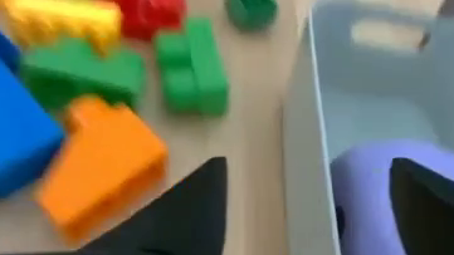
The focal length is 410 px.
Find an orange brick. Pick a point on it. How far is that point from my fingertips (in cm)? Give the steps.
Where the fingertips would meet: pixel (313, 174), depth: about 10.9 cm
Orange brick: pixel (108, 167), depth: about 20.1 cm
Ahead = object depth - fingertip depth = 20.1 - 10.9 = 9.2 cm
Right of the fingertips: about -9.3 cm
Down from the fingertips: about 1.3 cm
Total distance = sqrt(ahead^2 + right^2 + down^2) = sqrt(9.2^2 + (-9.3)^2 + 1.3^2) = 13.1 cm
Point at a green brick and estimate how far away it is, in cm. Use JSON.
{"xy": [66, 72], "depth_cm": 22.6}
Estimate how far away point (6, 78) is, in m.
0.213
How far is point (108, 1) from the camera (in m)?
0.274
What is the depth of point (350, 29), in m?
0.264
